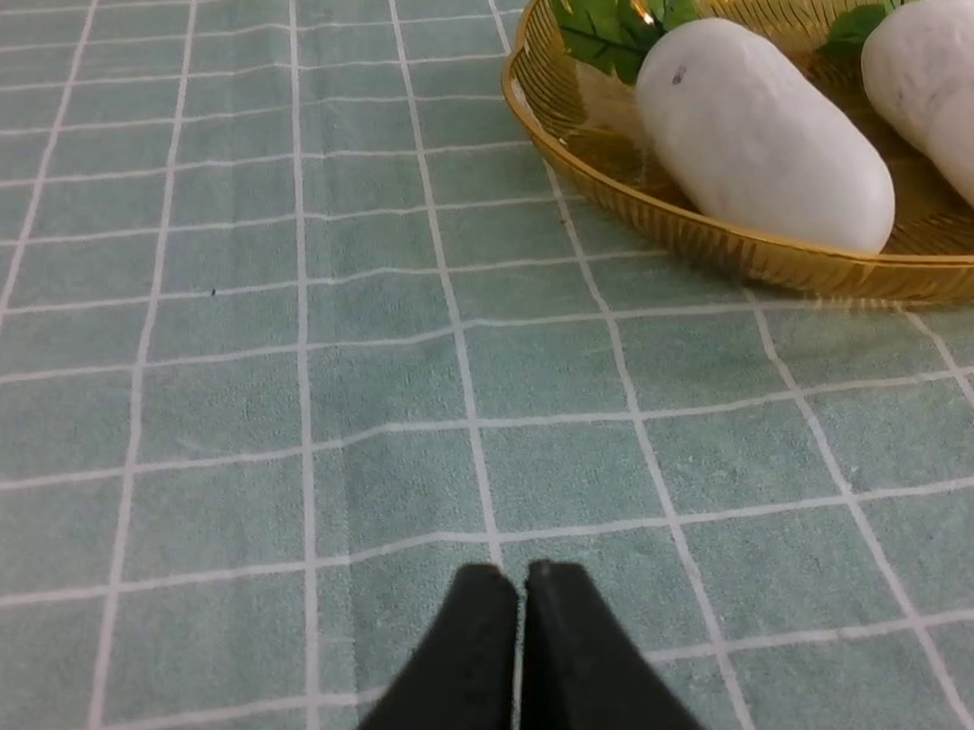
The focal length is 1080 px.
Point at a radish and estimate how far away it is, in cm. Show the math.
Location: (769, 159)
Endpoints: (659, 160), (789, 61)
Apparent size = sqrt((789 - 659)^2 + (160 - 61)^2) = 163 px
Physical size ≈ 5.2 cm
Distance = focal length * physical size / apparent size = 1080 * 5.2 / 163 = 34.5 cm
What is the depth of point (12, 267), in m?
0.361
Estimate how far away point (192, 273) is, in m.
0.357
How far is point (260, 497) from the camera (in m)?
0.283
